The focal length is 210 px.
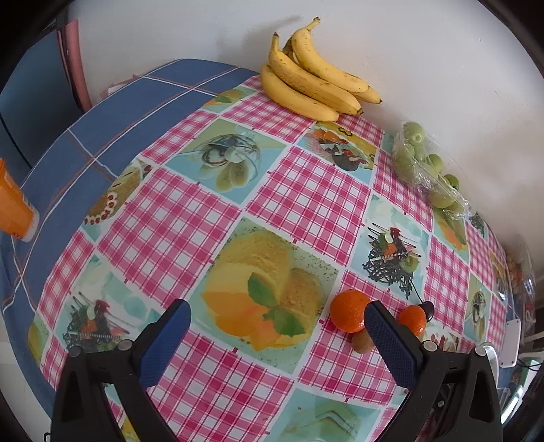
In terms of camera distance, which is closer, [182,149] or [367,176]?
[182,149]

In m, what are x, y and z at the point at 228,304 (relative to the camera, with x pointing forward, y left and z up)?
(0.172, 0.041, -0.057)

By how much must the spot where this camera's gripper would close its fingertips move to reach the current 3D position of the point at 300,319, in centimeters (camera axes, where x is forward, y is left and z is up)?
(4.8, -2.3, -3.8)

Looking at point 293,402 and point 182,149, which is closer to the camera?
point 293,402

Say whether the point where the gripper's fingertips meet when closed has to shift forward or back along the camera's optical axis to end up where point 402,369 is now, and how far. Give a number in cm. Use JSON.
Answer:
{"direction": "back", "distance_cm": 6.8}

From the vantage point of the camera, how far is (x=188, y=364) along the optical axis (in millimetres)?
143

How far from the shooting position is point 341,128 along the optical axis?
308 millimetres

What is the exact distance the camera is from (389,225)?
0.785ft

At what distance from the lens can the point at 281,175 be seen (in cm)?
23.6

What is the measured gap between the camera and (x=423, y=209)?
0.266 metres

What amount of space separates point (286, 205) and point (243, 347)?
14.7 centimetres

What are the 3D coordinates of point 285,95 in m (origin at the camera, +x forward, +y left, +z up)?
(0.280, -0.015, 0.234)

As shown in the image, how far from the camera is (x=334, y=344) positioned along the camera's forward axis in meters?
0.173

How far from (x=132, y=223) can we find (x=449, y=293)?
0.420 m

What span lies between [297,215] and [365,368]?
0.582 ft

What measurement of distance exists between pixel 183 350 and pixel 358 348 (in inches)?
6.06

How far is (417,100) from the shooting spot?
255 millimetres

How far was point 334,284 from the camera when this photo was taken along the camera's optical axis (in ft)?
0.648

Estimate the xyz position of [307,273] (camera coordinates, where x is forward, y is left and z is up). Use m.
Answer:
(0.197, -0.030, -0.033)

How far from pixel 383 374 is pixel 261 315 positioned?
149 mm

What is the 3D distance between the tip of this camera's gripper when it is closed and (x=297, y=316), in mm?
63

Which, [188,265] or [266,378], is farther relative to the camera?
[188,265]

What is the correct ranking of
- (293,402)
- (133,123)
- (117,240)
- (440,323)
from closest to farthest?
(293,402)
(117,240)
(440,323)
(133,123)

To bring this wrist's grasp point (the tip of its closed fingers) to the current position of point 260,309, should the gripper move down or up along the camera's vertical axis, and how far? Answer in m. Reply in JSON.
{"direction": "down", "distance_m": 0.027}

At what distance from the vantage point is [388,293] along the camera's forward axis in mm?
203

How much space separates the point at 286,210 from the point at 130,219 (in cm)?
17.1

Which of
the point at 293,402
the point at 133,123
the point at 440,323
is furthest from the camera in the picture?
the point at 133,123
